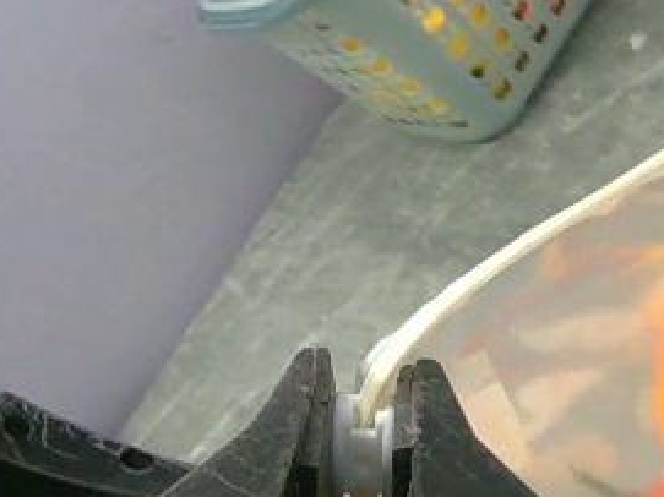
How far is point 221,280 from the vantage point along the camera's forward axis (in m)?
0.833

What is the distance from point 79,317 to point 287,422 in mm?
741

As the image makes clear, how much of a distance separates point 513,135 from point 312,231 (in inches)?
7.91

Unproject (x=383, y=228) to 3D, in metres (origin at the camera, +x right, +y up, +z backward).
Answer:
(0.037, 0.014, -0.675)

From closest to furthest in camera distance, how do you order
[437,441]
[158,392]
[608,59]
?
[437,441]
[608,59]
[158,392]

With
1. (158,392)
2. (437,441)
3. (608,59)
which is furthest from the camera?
(158,392)

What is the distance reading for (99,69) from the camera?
79.2 cm

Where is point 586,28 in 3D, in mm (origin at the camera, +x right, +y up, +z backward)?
(166, 144, -616)

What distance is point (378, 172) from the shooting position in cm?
72.4

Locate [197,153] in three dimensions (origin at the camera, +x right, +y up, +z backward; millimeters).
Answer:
(-114, 82, -839)

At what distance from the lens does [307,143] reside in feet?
2.885

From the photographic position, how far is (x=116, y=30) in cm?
79.2

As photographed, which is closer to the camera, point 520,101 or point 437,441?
point 437,441

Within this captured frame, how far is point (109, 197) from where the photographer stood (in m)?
0.815

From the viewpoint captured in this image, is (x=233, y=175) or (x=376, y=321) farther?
(x=233, y=175)

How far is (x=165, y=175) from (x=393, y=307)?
0.983 ft

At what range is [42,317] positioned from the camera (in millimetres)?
811

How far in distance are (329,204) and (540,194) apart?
0.231 meters

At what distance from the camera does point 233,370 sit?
72.6 cm

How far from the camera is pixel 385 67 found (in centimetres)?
58.0

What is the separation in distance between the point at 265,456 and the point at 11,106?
72.3cm

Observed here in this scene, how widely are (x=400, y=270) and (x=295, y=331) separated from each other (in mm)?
103
